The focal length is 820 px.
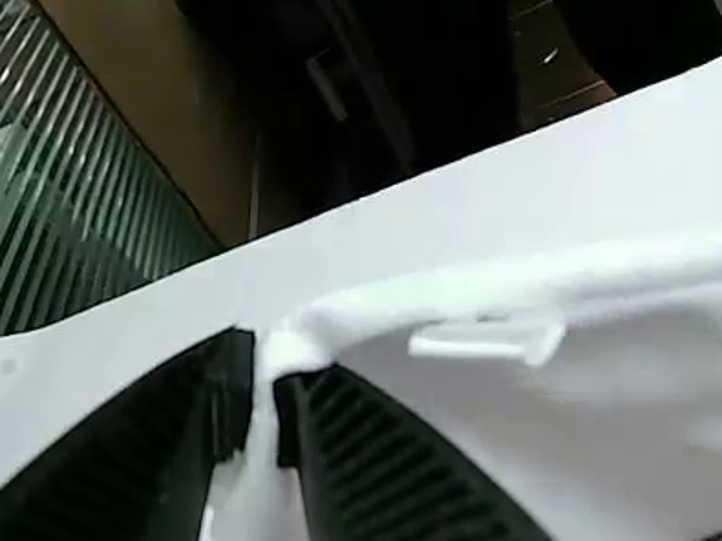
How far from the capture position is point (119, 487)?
94mm

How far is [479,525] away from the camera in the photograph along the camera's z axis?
0.302 feet

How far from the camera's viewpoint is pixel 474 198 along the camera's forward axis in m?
0.60

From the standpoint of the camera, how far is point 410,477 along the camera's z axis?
0.10 metres

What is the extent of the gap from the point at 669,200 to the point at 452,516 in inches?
18.67

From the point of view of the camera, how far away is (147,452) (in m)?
0.10

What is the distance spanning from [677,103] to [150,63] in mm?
1223

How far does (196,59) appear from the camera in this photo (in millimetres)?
1804

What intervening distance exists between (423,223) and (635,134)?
157 mm

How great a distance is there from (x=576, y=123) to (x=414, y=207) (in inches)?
5.24

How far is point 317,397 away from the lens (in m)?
0.12

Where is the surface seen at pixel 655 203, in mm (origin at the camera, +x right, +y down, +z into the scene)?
(182, -42, 528)

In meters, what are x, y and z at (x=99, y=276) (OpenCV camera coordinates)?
(-0.398, 0.010, 1.236)

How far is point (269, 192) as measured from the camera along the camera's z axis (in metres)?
1.97

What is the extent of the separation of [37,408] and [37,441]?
35mm

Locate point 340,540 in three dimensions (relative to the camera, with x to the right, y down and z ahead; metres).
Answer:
(-0.002, 0.029, 0.091)

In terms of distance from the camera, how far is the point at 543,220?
556 mm
